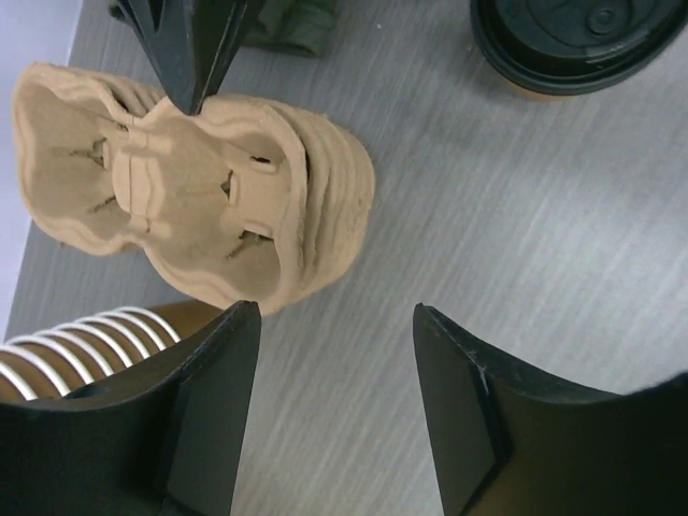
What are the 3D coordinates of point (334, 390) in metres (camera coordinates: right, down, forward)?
(-0.008, 0.105, 0.338)

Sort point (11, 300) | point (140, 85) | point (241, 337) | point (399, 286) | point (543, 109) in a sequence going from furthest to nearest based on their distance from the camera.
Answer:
point (11, 300)
point (399, 286)
point (543, 109)
point (140, 85)
point (241, 337)

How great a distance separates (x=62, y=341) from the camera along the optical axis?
0.218 meters

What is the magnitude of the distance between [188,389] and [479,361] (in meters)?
0.060

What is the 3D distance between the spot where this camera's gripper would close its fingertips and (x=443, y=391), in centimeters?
5.4

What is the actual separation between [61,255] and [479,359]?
450 millimetres

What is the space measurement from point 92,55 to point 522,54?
36.8cm

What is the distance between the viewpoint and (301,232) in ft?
0.622

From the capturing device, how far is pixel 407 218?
300mm

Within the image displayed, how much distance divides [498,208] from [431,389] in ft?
0.626

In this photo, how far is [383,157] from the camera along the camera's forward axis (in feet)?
0.984

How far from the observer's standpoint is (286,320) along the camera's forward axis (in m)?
0.344

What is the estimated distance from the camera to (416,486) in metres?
0.327

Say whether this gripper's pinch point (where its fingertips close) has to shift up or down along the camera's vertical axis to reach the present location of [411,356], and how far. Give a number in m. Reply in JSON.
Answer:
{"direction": "down", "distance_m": 0.053}

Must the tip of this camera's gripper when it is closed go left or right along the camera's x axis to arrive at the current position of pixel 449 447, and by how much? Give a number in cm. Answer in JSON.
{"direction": "right", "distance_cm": 2.9}

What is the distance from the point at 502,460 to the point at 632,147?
254 mm

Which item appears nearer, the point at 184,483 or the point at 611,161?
the point at 184,483

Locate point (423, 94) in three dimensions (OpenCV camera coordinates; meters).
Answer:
(0.053, -0.113, 0.285)

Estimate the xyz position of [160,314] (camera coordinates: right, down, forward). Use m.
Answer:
(-0.122, 0.036, 0.279)

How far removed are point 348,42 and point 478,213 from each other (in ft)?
0.495

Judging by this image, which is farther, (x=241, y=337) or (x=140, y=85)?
(x=140, y=85)

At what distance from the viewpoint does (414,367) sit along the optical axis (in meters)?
0.314

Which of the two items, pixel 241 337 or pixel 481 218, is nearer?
pixel 241 337

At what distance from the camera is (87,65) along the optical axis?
374mm

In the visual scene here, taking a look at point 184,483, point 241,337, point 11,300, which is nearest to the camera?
point 184,483

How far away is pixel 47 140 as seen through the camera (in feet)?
0.863

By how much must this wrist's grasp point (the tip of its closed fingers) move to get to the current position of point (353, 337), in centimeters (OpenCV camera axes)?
(1.0, 4.1, 17.7)
